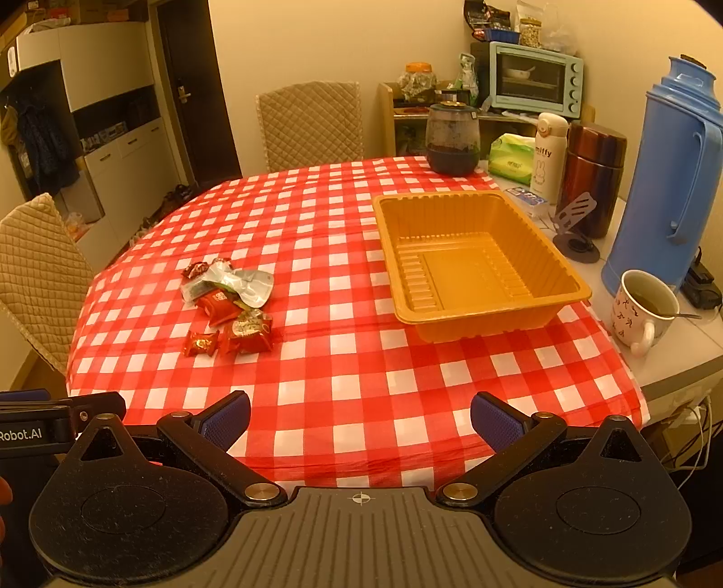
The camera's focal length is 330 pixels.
- farther from camera: point (492,219) than point (349,300)?
Options: Yes | No
- Yes
- What distance is point (534,442) from the camera at?
Options: 5 centimetres | 7 centimetres
- 7 centimetres
- Tell me the distance from the viewpoint to point (295,308).
Options: 42 centimetres | 9 centimetres | 20 centimetres | 4 centimetres
- 42 centimetres
- depth of point (492,208)
Options: 25 centimetres | 49 centimetres
- 49 centimetres
- depth of point (138,92)
Options: 208 centimetres | 312 centimetres
- 208 centimetres
